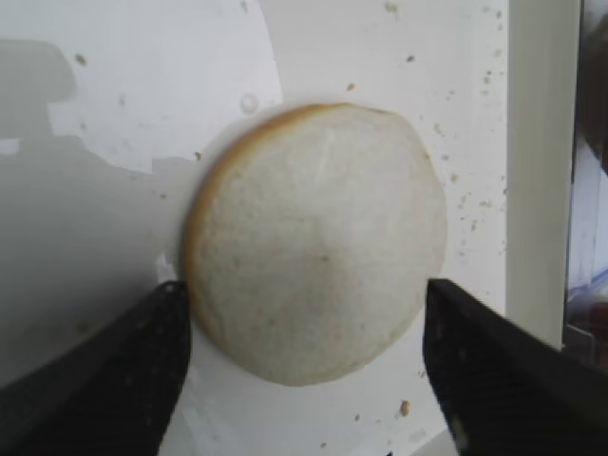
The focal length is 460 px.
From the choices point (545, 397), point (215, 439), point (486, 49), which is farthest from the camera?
point (486, 49)

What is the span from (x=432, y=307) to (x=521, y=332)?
0.03m

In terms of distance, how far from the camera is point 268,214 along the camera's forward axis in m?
0.14

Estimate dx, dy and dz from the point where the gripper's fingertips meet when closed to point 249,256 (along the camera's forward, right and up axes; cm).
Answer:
(1.4, -1.7, 1.3)

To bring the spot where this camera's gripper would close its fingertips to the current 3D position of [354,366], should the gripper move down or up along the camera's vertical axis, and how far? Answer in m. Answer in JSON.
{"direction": "down", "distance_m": 0.029}

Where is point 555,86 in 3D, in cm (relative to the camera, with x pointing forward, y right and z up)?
(18.3, 9.8, 4.7)

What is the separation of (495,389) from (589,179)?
0.17 metres

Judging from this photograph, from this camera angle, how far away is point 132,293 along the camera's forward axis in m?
0.13

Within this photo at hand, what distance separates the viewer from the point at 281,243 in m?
0.14

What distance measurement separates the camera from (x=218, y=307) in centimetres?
13.5

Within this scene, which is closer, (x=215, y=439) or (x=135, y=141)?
(x=135, y=141)

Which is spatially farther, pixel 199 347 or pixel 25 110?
pixel 199 347

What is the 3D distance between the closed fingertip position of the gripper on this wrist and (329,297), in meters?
0.03

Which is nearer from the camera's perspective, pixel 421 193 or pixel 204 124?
pixel 204 124

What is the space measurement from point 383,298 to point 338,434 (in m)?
0.06

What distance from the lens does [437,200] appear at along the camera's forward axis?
170 mm

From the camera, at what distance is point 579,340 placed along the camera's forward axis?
22.8cm

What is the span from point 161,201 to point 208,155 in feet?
0.06

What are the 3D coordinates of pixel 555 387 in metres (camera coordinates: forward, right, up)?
(0.069, 0.037, -0.027)

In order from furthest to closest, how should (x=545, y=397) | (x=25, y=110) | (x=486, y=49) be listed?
(x=486, y=49), (x=25, y=110), (x=545, y=397)

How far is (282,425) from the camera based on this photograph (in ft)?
0.56

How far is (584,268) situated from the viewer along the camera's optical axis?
10.21 inches

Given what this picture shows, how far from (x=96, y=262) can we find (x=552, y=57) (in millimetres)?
176

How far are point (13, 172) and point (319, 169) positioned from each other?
0.258 ft

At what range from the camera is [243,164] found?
13.0 cm

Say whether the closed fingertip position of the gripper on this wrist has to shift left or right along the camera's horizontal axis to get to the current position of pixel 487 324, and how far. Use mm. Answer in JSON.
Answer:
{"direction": "right", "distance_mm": 35}

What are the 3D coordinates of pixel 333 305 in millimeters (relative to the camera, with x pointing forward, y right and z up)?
(154, 10, -33)
